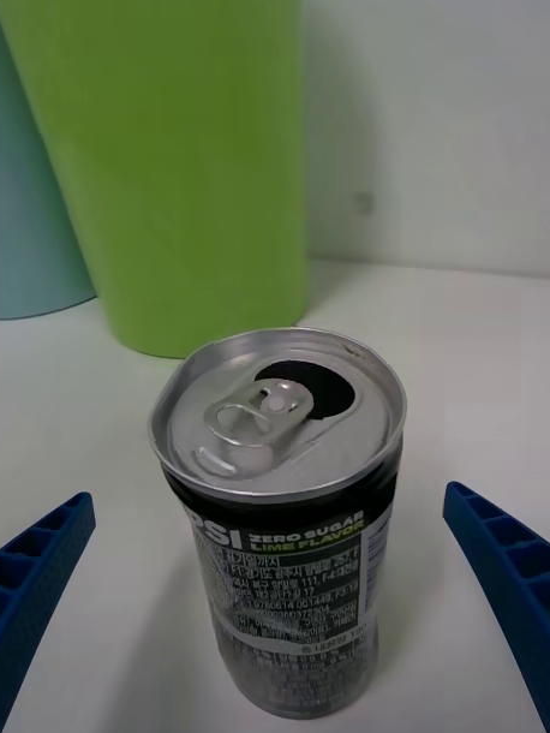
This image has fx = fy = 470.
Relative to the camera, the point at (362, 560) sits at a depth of 9cm.
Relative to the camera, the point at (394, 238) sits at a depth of 37cm.
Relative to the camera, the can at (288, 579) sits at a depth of 9cm.
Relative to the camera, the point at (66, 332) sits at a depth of 33cm.
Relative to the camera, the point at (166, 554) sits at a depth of 18cm.
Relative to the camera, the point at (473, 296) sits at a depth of 33cm.
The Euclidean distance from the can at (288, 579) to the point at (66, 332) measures 29cm.
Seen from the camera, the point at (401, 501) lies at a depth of 19cm.
